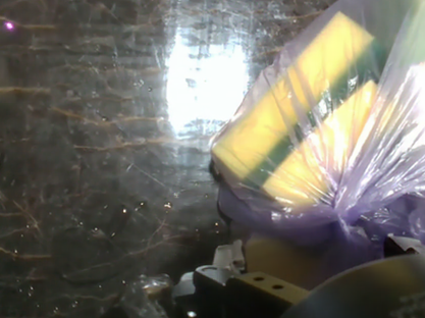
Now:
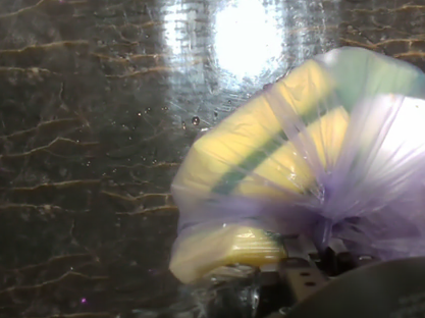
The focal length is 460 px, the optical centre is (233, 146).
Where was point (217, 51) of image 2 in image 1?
hidden
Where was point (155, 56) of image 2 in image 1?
[159, 121]
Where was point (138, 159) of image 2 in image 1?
[116, 286]
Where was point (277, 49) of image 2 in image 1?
hidden
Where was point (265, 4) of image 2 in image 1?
hidden
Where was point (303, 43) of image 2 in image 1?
hidden
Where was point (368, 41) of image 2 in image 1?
out of view
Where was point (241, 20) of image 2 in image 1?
hidden
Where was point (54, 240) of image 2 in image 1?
out of view
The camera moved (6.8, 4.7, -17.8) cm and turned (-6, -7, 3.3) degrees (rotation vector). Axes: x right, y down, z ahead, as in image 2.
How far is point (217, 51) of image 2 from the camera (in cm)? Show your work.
Match in image 1: hidden, so can't triangulate
Estimated depth ≈ 47.8 cm
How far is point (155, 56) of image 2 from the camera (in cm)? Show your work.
Match in image 1: (159, 121)
Lens distortion: small
Without the rotation = (159, 121) rotated by (6, 7, -3.3) degrees = (213, 76)
Parallax in x = 213 − 155 = 58 px
Pixels from centre = 213 − 233 = -20 px
Depth = (focal length × move right − pixels from centre × move ahead) / parallax = (460 × 6.8 − (-20) × (-17.8)) / 58 = (3128 − 356) / 58 = 2772 / 58 = 47.8 cm
